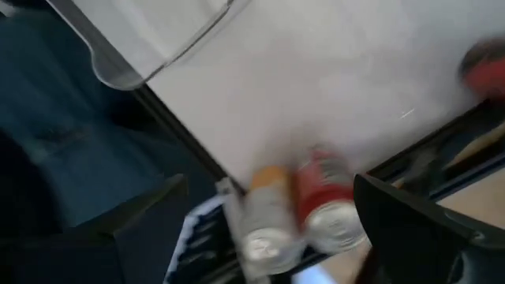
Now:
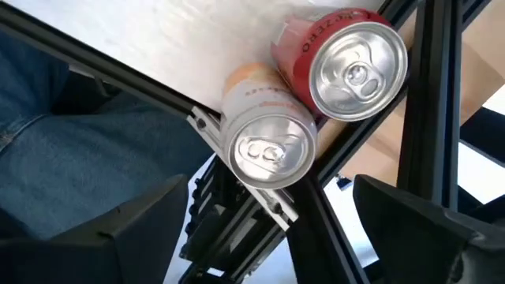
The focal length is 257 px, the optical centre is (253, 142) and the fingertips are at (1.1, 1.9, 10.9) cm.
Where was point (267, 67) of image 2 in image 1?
[289, 175]
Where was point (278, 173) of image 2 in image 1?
[270, 264]
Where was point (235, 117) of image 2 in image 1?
[255, 219]
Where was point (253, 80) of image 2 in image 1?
[275, 190]
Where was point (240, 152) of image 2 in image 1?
[250, 241]
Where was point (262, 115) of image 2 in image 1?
[273, 225]
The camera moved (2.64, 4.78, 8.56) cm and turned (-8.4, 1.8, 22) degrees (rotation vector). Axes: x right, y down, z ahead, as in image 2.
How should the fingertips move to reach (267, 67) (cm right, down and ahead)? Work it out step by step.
Match in image 1: (289, 175)
Lens distortion: small
With the camera's turn undone = (289, 175) rotated by (8.4, -1.8, -22) degrees = (283, 124)
Disparity in y = 124 - 67 = 57 px
Pixels from centre = 124 - 142 = -18 px
Depth = (focal length * move down - pixels from centre * move ahead) / disparity = (257 * 4.78 - (-18) * 8.56) / 57 = (1228.46 - (-154.08)) / 57 = 1382.54 / 57 = 24.3 cm
Right of the camera = (x - centre x) * depth / focal length = (267 - 253) * 24.3 / 257 = 1.3 cm
Down from the camera = (y - centre y) * depth / focal length = (67 - 142) * 24.3 / 257 = -7.1 cm
From the fingertips = (right, down, depth) - fingertips = (1.3, -7.1, 24.3) - (1.1, 1.9, 10.9) = (0.2, -9.0, 13.4) cm
Is that point where the fingertips would close? no
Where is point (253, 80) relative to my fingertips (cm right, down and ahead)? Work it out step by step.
Match in image 1: (275, 190)
Lens distortion: small
With the camera's turn undone = (275, 190) rotated by (8.4, -1.8, -22) degrees = (276, 143)
Disparity in y = 143 - 80 = 63 px
Pixels from centre = 143 - 142 = 1 px
Depth = (focal length * move down - pixels from centre * move ahead) / disparity = (257 * 4.78 - 1 * 8.56) / 63 = (1228.46 - 8.56) / 63 = 1219.9 / 63 = 19.4 cm
Right of the camera = (x - centre x) * depth / focal length = (253 - 253) * 19.4 / 257 = 0.0 cm
Down from the camera = (y - centre y) * depth / focal length = (80 - 142) * 19.4 / 257 = -4.7 cm
From the fingertips = (right, down, depth) - fingertips = (0.0, -4.7, 19.4) - (1.1, 1.9, 10.9) = (-1.1, -6.6, 8.5) cm
Is that point where the fingertips would close? no
